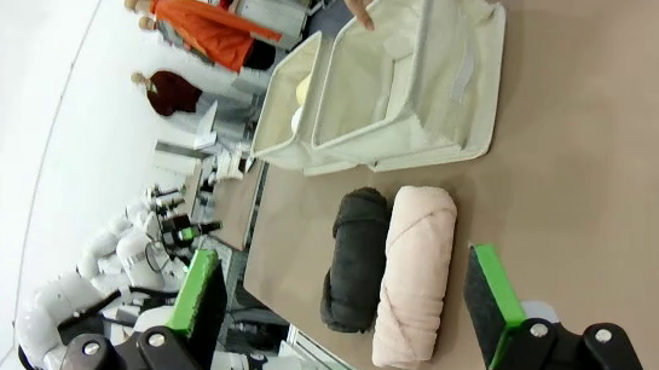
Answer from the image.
Prompt: is the pale pink towel at pixel (418, 246) thinner than 1.3 inches across
Response: no

Prompt: Tell me the distance between the camera and the pale pink towel at pixel (418, 246). I need it in inches.
Response: 18.9

Prompt: Distance between the dark grey towel at pixel (351, 284) and the pale pink towel at pixel (418, 246) please
I need it in inches.
Response: 5.9

